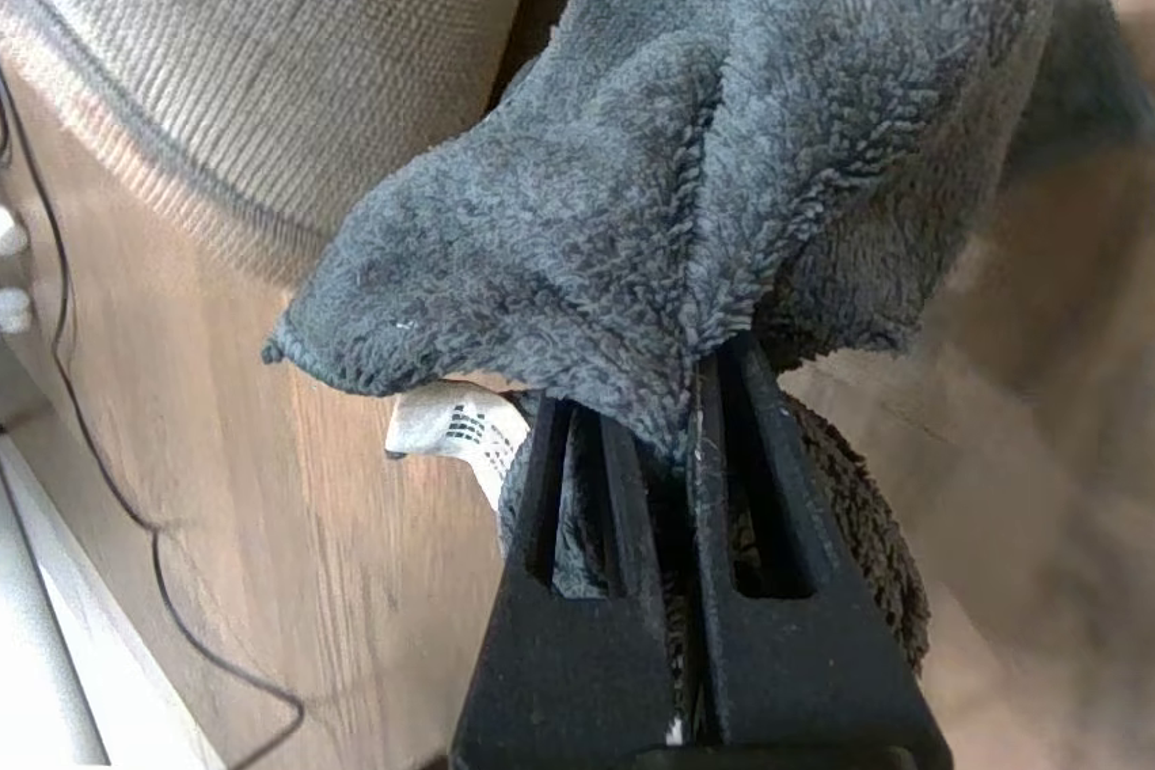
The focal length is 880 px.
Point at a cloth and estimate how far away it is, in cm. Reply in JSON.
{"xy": [839, 49], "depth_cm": 11.2}
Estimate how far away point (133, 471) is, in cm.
100.5
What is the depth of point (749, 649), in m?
0.08
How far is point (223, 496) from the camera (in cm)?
75.6
